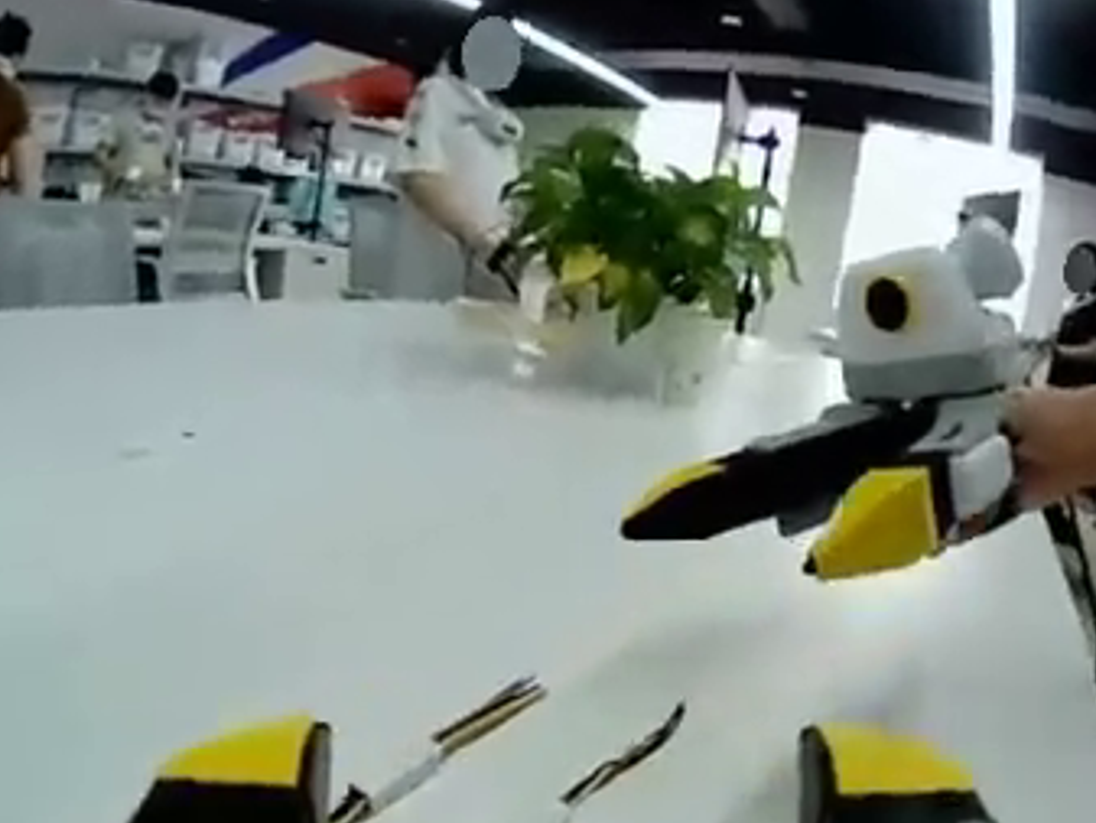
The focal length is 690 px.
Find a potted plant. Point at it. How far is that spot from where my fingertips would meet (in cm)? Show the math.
Where the fingertips would meet: pixel (565, 676), depth ≈ 12.4 cm
Potted plant: pixel (652, 255), depth ≈ 81.1 cm
Forward = object depth - fingertip depth = 81.1 - 12.4 = 68.7 cm
Right of the fingertips ≈ 9.0 cm
Down from the fingertips ≈ -23.9 cm
Straight-line distance = √(forward² + right² + down²) = √(68.7² + 9.0² + (-23.9)²) = 73.3 cm
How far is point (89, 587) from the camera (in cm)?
23.9
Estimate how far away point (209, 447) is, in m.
0.429
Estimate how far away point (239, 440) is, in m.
0.454
